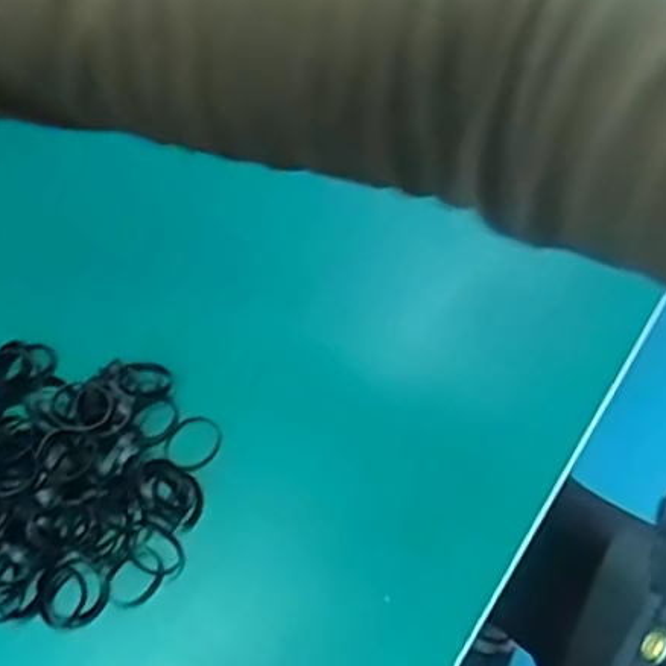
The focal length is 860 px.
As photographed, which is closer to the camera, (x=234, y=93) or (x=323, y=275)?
(x=234, y=93)

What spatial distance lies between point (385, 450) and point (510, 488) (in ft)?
0.232

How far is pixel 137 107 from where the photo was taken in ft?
0.959

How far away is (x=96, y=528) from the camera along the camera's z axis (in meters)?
0.387

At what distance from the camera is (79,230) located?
478 millimetres

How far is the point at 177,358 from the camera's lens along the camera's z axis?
493 mm

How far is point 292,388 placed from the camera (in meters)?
0.491

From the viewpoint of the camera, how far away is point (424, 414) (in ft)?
1.580

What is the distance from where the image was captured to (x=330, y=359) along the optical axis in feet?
1.581

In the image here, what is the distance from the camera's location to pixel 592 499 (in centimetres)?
66.3

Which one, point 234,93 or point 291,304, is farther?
point 291,304

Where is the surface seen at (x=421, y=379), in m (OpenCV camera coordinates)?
(0.048, 0.025, 0.475)

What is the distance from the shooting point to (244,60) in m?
0.273

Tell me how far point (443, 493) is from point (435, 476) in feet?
0.034

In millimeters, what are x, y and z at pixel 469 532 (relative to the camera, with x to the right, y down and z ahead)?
(75, 111, 487)

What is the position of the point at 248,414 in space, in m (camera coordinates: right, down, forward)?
(-0.049, 0.047, 0.497)

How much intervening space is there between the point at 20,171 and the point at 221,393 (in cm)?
16.9

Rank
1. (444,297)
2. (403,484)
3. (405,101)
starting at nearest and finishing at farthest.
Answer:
1. (405,101)
2. (444,297)
3. (403,484)

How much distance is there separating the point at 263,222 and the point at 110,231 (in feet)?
0.296

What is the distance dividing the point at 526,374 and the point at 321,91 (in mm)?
227

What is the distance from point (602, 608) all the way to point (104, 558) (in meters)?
0.374

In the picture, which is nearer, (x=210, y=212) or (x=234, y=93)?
(x=234, y=93)

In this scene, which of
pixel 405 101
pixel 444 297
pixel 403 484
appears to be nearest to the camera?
pixel 405 101
